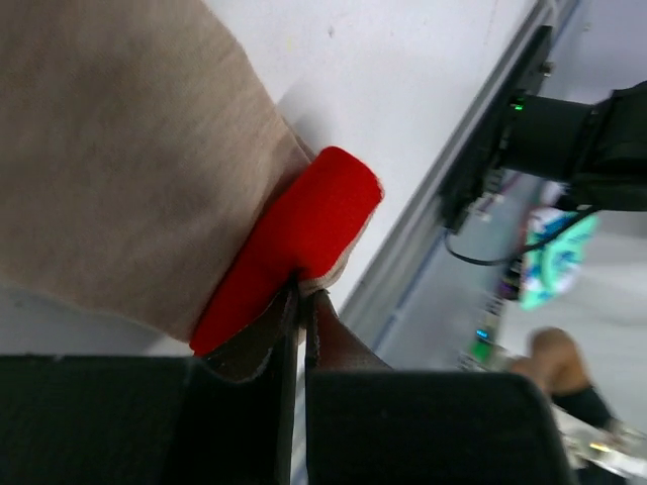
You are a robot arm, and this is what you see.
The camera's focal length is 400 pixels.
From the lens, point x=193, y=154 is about 10.8 centimeters away.
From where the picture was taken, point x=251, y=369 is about 7.1 centimeters away.
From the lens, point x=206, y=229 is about 12.1 centimeters away.
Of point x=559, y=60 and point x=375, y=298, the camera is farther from point x=559, y=60.
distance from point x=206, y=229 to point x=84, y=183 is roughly 3.7 centimeters
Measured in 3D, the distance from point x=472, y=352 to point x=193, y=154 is 76.0 centimeters.
